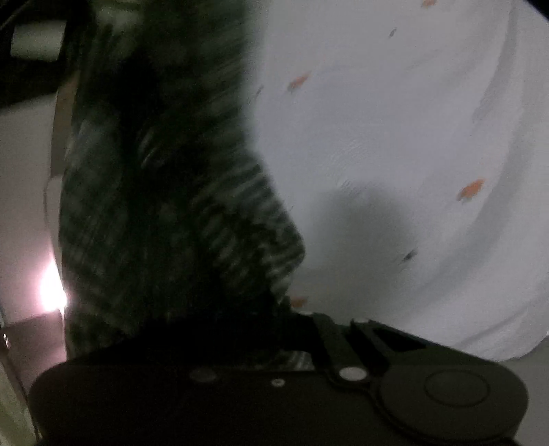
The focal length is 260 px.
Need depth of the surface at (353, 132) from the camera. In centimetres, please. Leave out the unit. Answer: 53.1
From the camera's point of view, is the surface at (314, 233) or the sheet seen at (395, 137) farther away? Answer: surface at (314, 233)
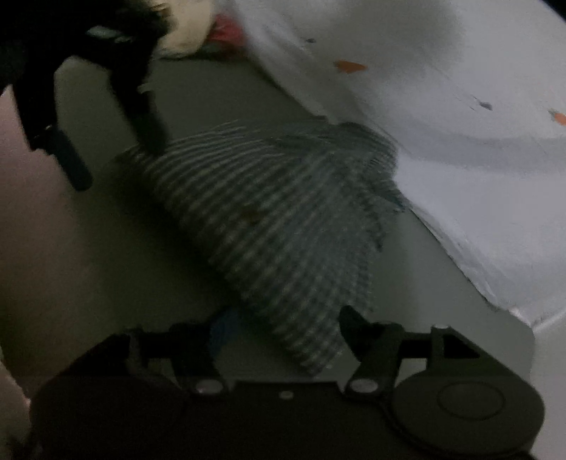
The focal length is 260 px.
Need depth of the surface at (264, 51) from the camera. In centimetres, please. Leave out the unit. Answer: 47.9
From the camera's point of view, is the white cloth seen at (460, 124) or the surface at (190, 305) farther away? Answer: white cloth seen at (460, 124)
